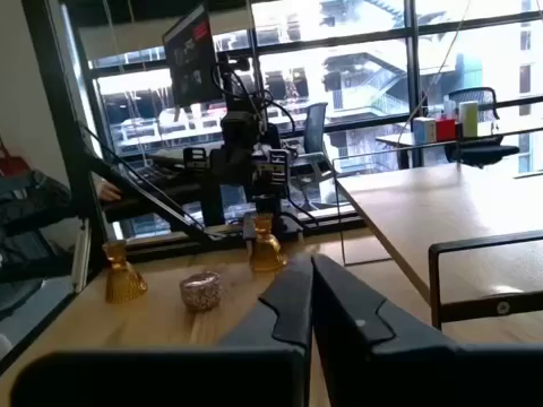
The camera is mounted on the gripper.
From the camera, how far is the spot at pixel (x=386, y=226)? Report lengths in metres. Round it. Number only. 0.34
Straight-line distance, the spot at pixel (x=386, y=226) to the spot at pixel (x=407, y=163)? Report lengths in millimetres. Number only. 2510
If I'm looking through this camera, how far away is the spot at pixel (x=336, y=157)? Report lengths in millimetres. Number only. 3460
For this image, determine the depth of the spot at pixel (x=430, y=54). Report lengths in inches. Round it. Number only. 137
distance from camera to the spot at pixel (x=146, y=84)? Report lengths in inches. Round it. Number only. 133
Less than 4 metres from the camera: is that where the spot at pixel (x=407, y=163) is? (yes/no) Yes.
